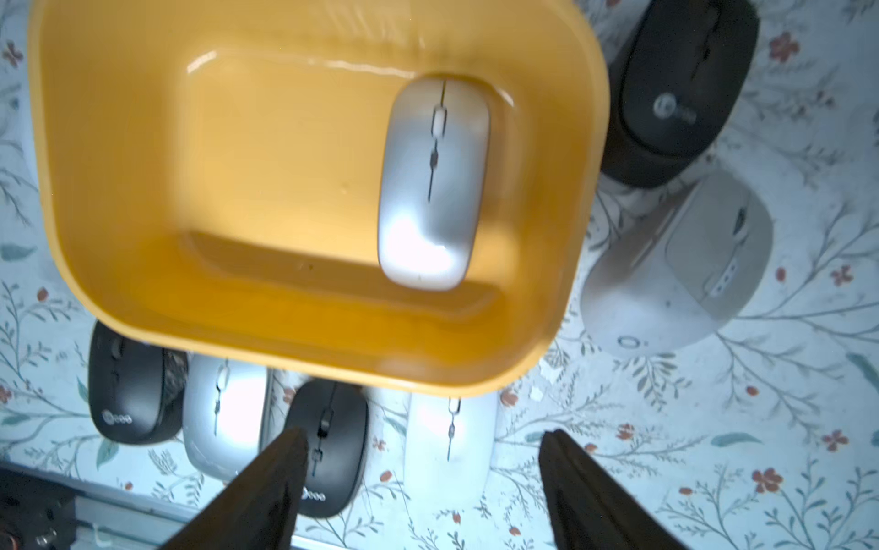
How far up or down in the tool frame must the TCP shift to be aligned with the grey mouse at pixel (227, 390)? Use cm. 7.3 down
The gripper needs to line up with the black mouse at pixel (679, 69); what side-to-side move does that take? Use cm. 12.6 right
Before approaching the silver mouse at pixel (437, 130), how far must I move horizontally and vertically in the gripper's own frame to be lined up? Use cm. 0.4 right and 7.6 up
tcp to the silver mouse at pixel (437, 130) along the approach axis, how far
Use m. 0.117
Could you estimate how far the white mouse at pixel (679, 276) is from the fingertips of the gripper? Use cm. 14.9
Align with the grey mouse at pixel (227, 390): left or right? left
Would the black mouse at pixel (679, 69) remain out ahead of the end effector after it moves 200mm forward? nope
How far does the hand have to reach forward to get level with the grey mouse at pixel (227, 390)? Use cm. 8.8
